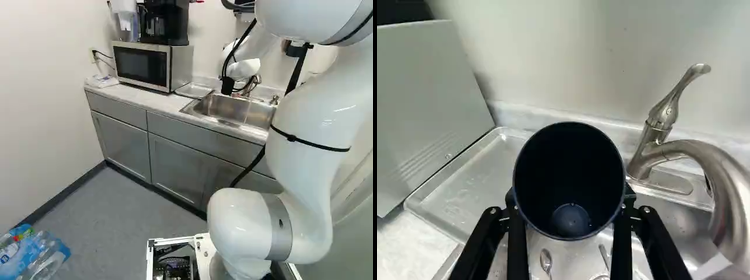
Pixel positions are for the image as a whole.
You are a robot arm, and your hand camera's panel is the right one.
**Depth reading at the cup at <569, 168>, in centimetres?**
17.1 centimetres

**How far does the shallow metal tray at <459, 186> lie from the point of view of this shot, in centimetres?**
34.6 centimetres

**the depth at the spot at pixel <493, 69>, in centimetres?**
42.8 centimetres

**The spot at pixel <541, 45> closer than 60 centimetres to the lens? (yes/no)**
Yes

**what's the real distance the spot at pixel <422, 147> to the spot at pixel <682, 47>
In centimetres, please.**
58.9 centimetres

